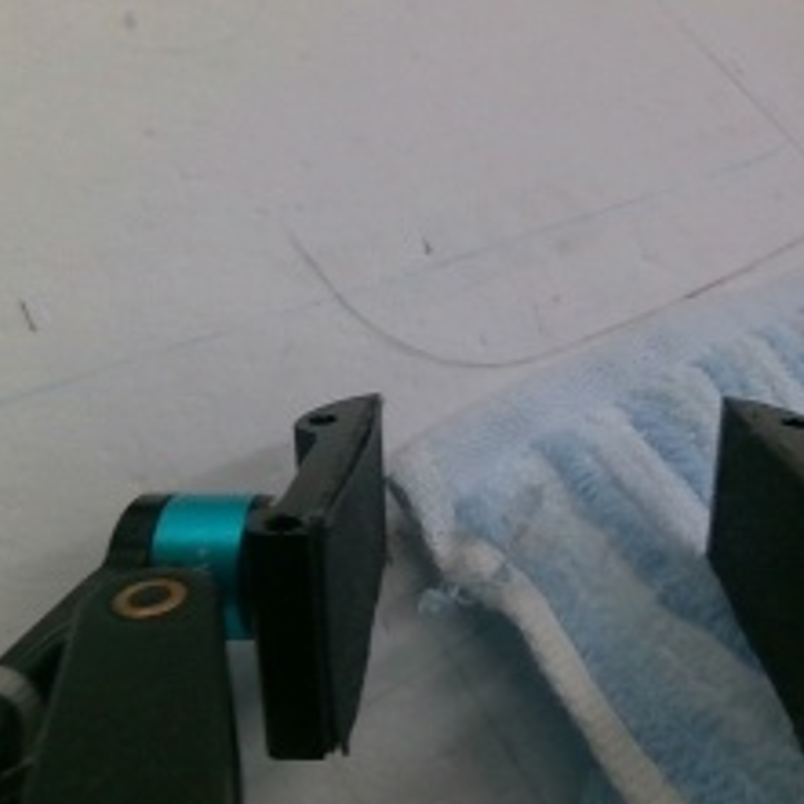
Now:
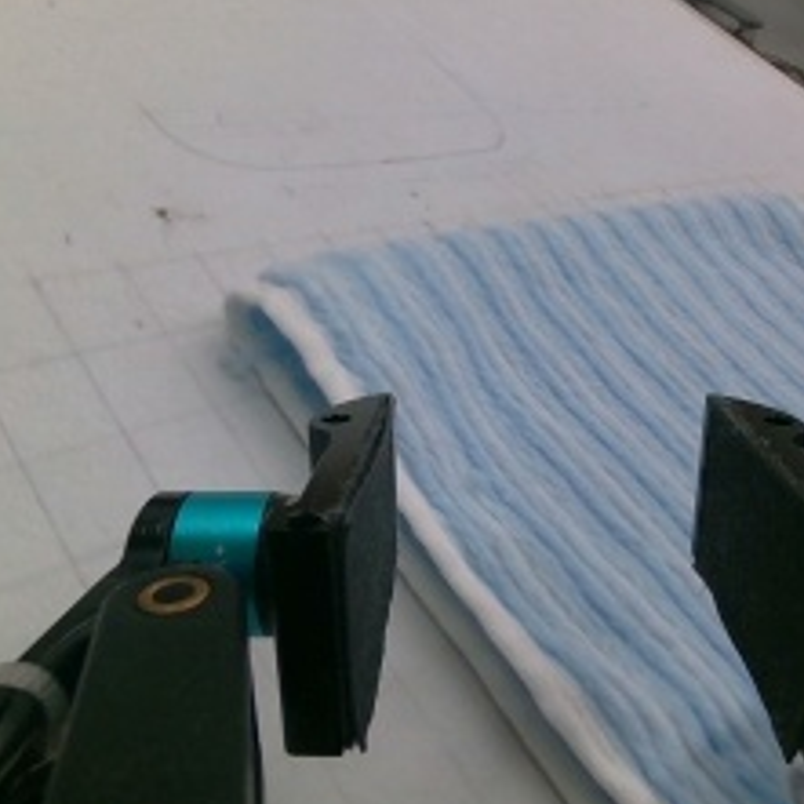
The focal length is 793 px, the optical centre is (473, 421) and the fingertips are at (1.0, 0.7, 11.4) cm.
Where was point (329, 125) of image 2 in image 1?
[594, 227]
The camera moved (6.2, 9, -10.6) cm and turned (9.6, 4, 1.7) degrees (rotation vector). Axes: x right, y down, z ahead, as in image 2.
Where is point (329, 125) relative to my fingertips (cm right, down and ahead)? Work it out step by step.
In image 1: (594, 227)
Lens distortion: small
Without the rotation = (594, 227) rotated by (-9.6, -4, -1.7) degrees = (532, 362)
Shift in y = 362 − 125 = 237 px
Pixels from centre = 362 − 421 = -59 px
Depth = (focal length × move down − pixels from centre × move ahead) / shift = (793 × 9 − (-59) × (-10.6)) / 237 = (7137 − 625.4) / 237 = 6511.6 / 237 = 27.5 cm
Right of the camera = (x − centre x) × depth / focal length = (329 − 473) × 27.5 / 793 = -5.0 cm
Down from the camera = (y − centre y) × depth / focal length = (125 − 421) × 27.5 / 793 = -10.3 cm
Offset = (right, down, depth) − fingertips = (-5.0, -10.3, 27.5) − (1.0, 0.7, 11.4) = (-6.0, -11.0, 16.1) cm
Between the fingers? no
